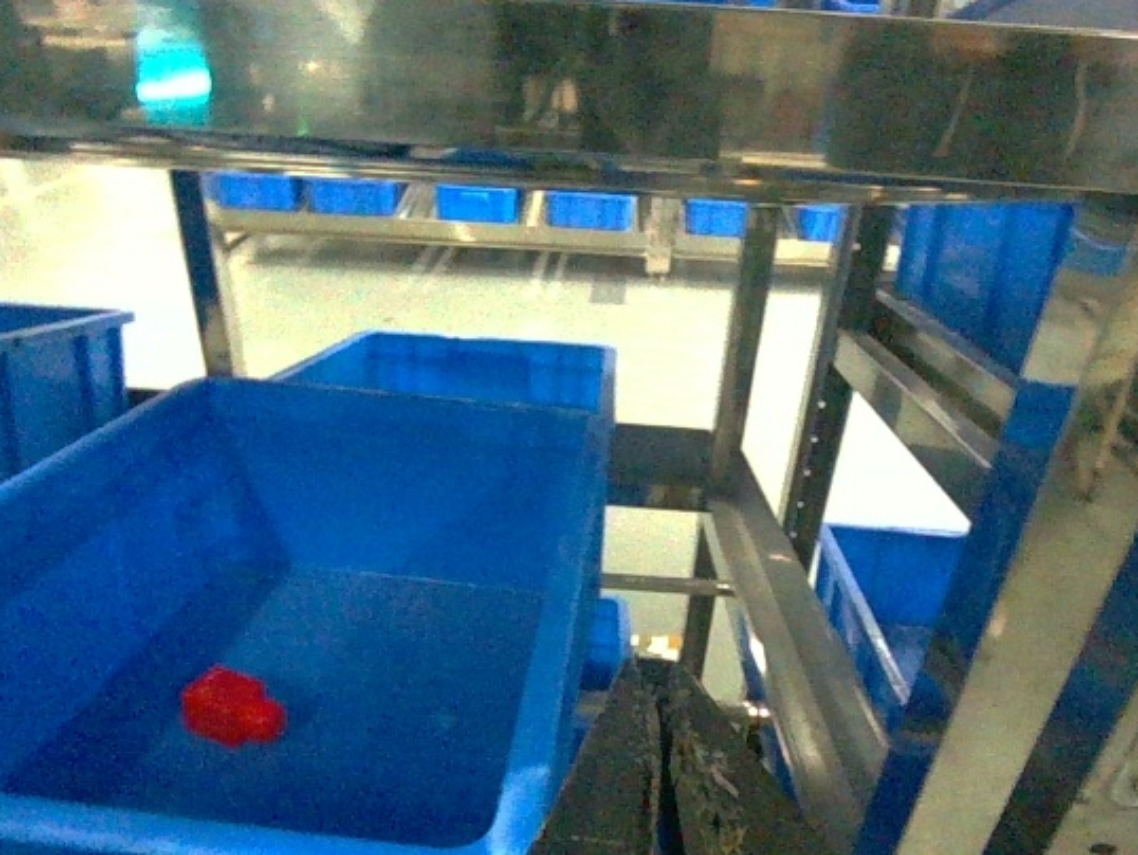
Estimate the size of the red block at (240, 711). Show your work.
True size ≈ 6.6 cm
Edge pixels: (181, 692), (284, 726)
Size in the image = √((284 − 181)² + (726 − 692)²) = 108 px
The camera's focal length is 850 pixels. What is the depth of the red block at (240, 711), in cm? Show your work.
Distance = focal length × true size / size in the image = 850 × 6.6 / 108 = 51.9 cm
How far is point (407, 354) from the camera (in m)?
1.079
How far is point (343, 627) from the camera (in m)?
0.652
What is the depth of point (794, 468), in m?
1.063
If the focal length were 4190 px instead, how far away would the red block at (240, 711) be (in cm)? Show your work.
Distance = focal length × true size / size in the image = 4190 × 6.6 / 108 = 256.1 cm
